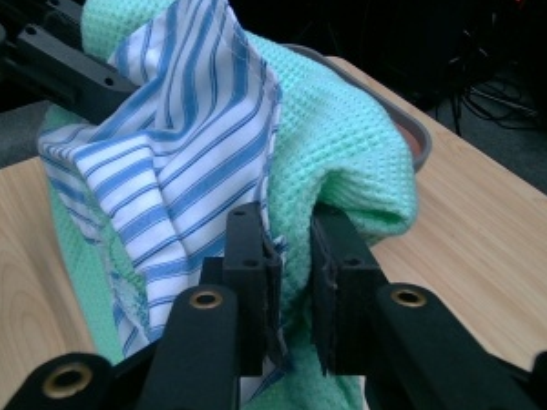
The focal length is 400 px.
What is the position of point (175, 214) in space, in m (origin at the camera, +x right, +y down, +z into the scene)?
(-0.025, 0.002, 0.102)

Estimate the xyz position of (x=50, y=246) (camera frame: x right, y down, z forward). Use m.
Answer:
(-0.190, 0.036, 0.325)

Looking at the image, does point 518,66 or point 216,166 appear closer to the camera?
point 216,166

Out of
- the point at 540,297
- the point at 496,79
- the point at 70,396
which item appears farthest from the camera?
the point at 496,79

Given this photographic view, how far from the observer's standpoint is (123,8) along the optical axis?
13.1 centimetres

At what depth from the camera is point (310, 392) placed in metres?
0.087

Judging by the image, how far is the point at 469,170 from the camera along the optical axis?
0.438 metres

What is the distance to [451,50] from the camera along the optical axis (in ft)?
4.731

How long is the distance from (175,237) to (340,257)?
4.3 centimetres

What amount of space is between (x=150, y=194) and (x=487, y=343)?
0.305 m

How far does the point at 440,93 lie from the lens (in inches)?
63.91

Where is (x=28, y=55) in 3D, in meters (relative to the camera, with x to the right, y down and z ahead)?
(-0.081, -0.049, 0.125)

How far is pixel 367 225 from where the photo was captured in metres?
0.098

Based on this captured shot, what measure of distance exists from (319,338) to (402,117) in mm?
297

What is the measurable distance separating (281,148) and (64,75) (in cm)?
7.8

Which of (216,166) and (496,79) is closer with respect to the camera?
(216,166)

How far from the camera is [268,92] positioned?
0.315 ft

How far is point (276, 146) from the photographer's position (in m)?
0.096

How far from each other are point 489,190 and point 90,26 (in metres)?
0.408

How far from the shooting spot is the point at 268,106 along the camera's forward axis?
0.096m

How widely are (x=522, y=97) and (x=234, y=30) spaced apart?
2049mm

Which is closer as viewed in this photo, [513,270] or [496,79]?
[513,270]

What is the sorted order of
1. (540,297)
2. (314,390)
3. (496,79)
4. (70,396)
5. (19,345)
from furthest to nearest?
(496,79), (540,297), (19,345), (314,390), (70,396)
